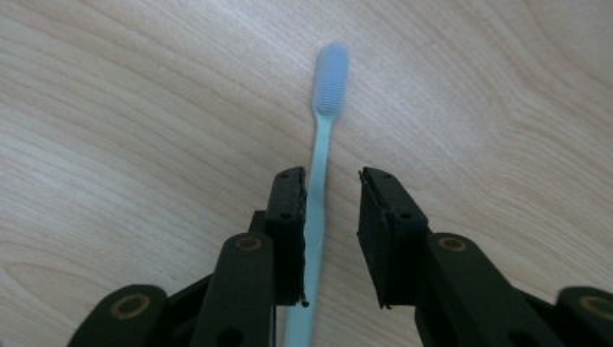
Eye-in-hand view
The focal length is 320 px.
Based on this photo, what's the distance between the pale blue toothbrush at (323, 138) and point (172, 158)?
Roughly 6.5 centimeters.
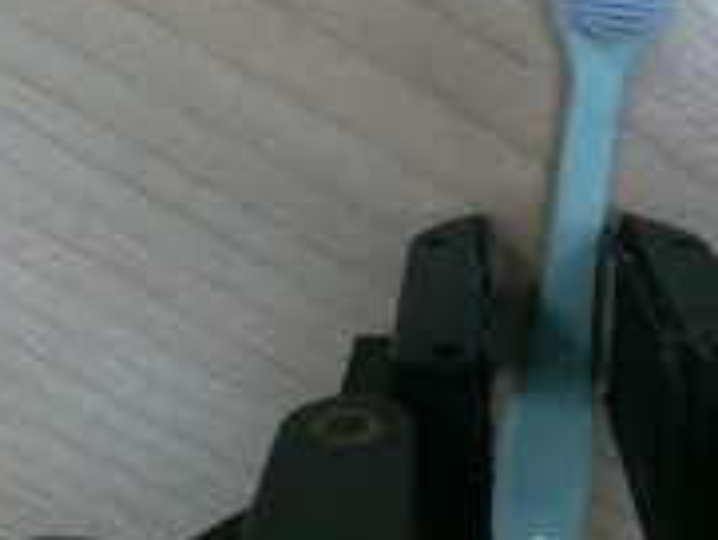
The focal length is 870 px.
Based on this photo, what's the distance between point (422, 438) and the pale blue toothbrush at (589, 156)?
Roughly 4.4 centimeters.
